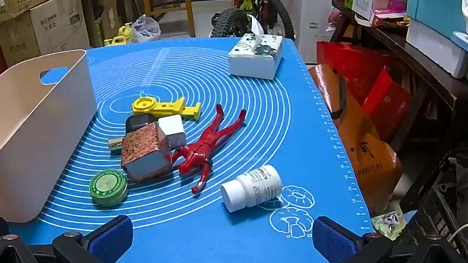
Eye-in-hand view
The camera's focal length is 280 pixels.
Question: How long do you think the white pill bottle at <250, 186> is (meters)? Leave out the unit.
Answer: 0.066

Question: Can you estimate how wide the white pill bottle at <250, 186> actually is (meters)? Leave out the unit.
Answer: 0.038

Question: What's the z-distance of the white pill bottle at <250, 186> from the camera (meters)? Leave out the unit.
Answer: 0.291

Question: For the log: distance between the red figurine at <207, 146> and the white pill bottle at <250, 186> (meters)? Leave out the unit.
Answer: 0.099

Question: Which lies at a shorter distance from the camera: the green round tin at <108, 187> or the tissue box at <256, 55>?
Answer: green round tin

Question: how far apart the red patterned box at <145, 153> and the white cube at <172, 126>
(in meters) Leave out the unit.
Answer: 0.085

